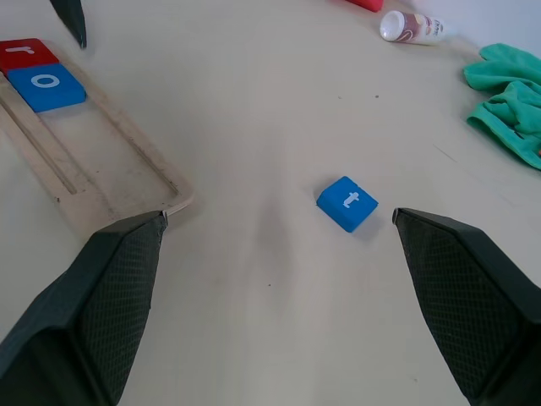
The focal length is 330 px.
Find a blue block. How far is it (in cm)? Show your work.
Location: (348, 205)
Opposite edges: (329, 187), (364, 218)
Apparent size = √((364 − 329)² + (218 − 187)²) = 47 px
True size ≈ 2.9 cm
Depth = focal length × true size / apparent size = 330 × 2.9 / 47 = 20.4 cm
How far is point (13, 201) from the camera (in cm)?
16.6
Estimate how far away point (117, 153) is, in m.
0.204
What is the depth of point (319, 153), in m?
0.254
